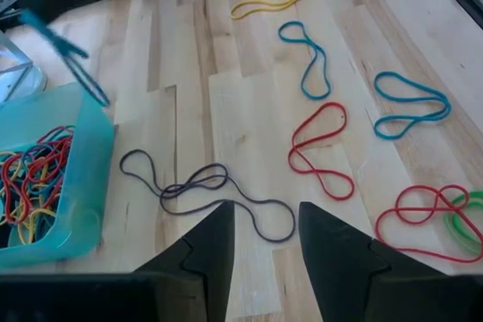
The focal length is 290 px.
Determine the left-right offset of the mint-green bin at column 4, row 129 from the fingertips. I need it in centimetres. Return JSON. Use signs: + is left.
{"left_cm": 31.3}
